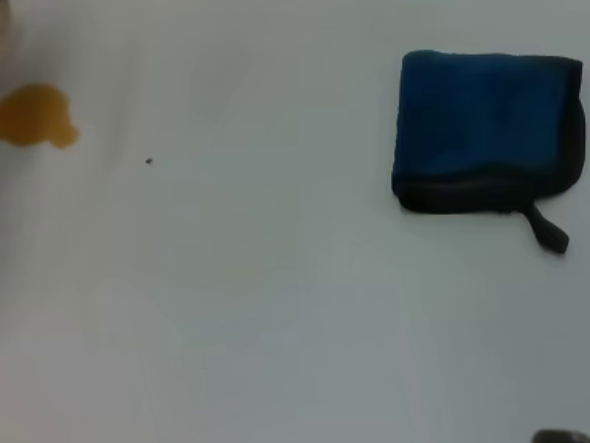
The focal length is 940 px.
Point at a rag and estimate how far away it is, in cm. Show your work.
Pixel: (483, 129)
Edges: (396, 141), (585, 157)
Size in the image = sqrt((585 - 396)^2 + (157 - 141)^2) = 190 px
True size ≈ 11.3 cm
Depth = focal length * true size / size in the image = 940 * 11.3 / 190 = 55.9 cm
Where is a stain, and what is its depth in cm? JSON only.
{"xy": [33, 115], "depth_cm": 61.6}
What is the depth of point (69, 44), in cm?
64.6
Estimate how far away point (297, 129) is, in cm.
59.9
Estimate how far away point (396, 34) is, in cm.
63.6
